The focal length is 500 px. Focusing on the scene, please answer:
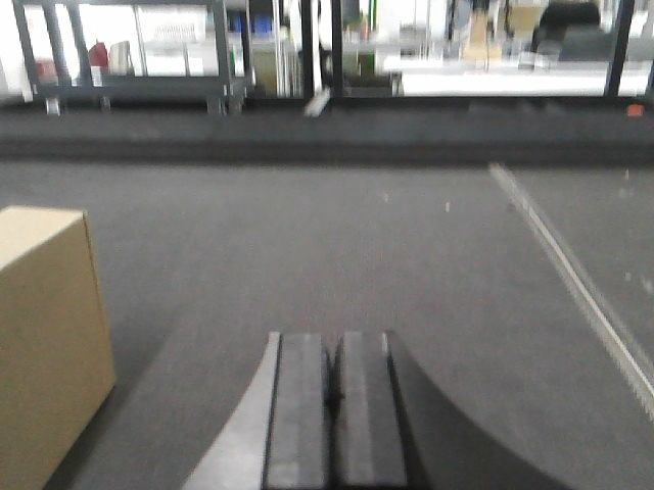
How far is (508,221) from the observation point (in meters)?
0.712

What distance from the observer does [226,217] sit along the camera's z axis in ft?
2.420

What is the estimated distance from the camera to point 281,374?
0.317 ft

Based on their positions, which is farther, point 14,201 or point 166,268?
point 14,201

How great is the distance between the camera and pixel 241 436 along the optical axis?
0.081m

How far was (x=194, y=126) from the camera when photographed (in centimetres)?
100.7

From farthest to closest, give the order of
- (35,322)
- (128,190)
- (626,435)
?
(128,190) → (626,435) → (35,322)

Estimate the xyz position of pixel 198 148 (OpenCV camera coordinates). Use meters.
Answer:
(-0.251, -0.159, 1.001)

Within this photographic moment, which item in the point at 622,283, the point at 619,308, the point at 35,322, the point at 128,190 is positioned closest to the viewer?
the point at 35,322

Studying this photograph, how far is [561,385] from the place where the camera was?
1.324 feet

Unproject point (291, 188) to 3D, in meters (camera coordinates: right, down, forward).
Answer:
(-0.058, -0.069, 0.861)

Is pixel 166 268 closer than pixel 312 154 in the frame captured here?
Yes

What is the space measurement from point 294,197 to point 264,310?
336mm

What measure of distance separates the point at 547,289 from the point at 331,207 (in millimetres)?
339

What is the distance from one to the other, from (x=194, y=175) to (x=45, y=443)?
0.662 m

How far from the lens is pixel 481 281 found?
0.557 meters

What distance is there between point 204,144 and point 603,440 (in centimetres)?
83.6

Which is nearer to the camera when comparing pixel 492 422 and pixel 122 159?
pixel 492 422

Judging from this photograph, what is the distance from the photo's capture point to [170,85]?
1.755m

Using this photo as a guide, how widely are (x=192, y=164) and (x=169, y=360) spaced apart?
2.057 ft

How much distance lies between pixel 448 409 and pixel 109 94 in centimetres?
189.4

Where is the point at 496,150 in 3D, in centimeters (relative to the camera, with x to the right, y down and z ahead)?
(32.2, -14.8, 95.8)

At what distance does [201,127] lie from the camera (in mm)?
1002
